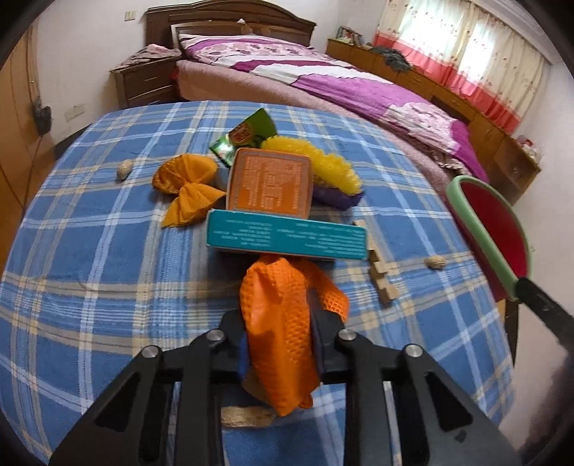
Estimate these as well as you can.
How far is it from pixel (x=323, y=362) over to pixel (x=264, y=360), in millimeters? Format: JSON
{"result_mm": 25}
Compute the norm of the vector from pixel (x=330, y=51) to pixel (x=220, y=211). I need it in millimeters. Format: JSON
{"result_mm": 3652}
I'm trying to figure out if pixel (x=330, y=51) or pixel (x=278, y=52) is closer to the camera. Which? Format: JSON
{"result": "pixel (x=278, y=52)"}
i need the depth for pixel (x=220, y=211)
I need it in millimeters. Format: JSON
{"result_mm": 111}
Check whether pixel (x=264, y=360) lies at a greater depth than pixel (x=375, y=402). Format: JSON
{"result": true}
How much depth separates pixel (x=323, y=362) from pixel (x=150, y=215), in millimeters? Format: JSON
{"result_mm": 91}
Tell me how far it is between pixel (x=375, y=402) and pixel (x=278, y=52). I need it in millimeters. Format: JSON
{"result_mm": 2080}
